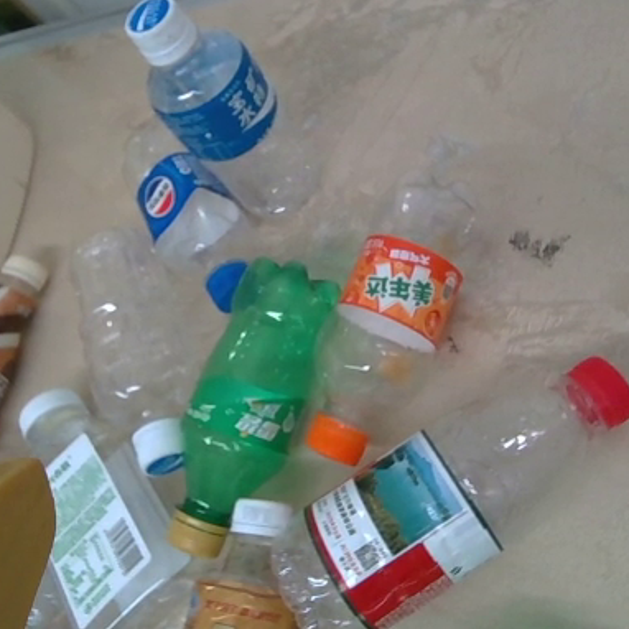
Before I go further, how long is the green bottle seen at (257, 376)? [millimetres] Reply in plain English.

The true length of the green bottle seen at (257, 376), not its pixel size, is 160 millimetres.

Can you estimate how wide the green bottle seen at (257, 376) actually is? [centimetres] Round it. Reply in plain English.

A grasp on the green bottle seen at (257, 376) requires a jaw opening of about 6 centimetres.

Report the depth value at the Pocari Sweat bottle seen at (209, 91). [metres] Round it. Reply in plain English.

Looking through the camera, the Pocari Sweat bottle seen at (209, 91) is about 0.35 metres away.

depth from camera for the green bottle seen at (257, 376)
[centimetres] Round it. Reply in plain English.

The green bottle seen at (257, 376) appears at a camera distance of 34 centimetres.

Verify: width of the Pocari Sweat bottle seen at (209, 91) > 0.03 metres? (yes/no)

Yes.

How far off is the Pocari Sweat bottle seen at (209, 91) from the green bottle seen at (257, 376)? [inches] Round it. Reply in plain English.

Measured in 3D, the distance from the green bottle seen at (257, 376) to the Pocari Sweat bottle seen at (209, 91) is 6 inches.

